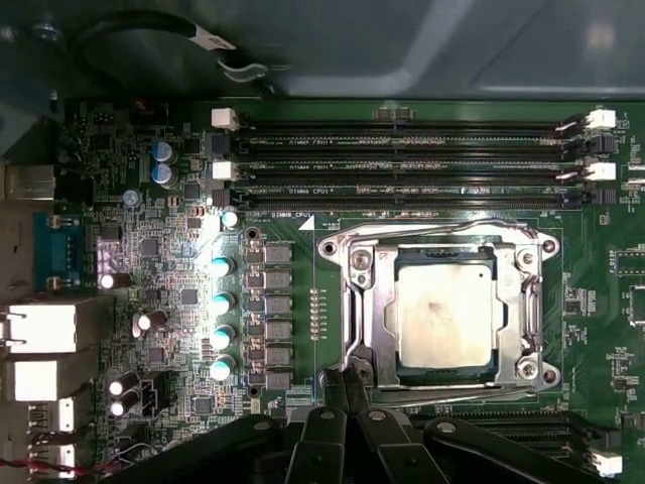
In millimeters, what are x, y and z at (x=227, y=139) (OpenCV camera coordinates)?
(-35, -41, 148)

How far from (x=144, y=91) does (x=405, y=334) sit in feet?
0.472

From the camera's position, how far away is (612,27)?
118 mm

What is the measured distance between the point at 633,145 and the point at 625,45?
0.197 feet

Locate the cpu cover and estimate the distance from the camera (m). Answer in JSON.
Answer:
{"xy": [368, 304], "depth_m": 0.163}

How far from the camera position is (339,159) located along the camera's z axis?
16.7cm

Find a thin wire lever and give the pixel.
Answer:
[458, 227]

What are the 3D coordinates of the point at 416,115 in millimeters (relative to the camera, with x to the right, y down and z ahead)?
(41, -57, 168)

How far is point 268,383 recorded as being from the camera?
0.527 feet

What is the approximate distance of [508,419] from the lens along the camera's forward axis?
0.167m

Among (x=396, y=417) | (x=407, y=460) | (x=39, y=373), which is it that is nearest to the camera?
(x=407, y=460)

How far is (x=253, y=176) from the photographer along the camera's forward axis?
162 mm

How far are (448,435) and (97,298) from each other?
134 mm

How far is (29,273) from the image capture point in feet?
0.490

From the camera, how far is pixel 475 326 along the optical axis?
16.2cm

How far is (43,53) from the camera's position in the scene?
0.117m

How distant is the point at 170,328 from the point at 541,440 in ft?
0.535

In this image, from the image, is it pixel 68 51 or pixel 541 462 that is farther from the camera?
pixel 68 51

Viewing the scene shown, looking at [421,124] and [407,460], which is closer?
[407,460]
